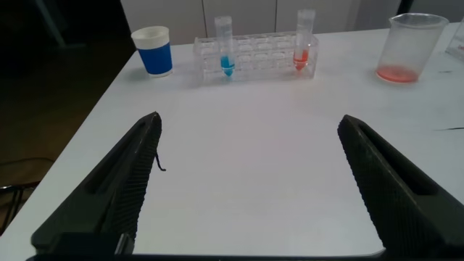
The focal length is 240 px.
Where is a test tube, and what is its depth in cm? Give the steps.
Pixel: (222, 21)
Edges: (223, 17), (226, 75)
Size in pixels = √((226 − 223)² + (75 − 17)²) = 58 px
Physical size ≈ 10.8 cm
Depth = focal length × physical size ÷ size in pixels = 240 × 10.8 ÷ 58 = 44.7 cm
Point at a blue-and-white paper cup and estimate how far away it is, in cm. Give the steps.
Pixel: (150, 37)
Edges: (149, 26), (154, 76)
Size in pixels = √((154 − 149)² + (76 − 26)²) = 50 px
Physical size ≈ 10.9 cm
Depth = focal length × physical size ÷ size in pixels = 240 × 10.9 ÷ 50 = 52.3 cm
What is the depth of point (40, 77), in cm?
240.4
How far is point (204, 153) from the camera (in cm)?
33.9
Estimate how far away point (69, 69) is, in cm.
249.7
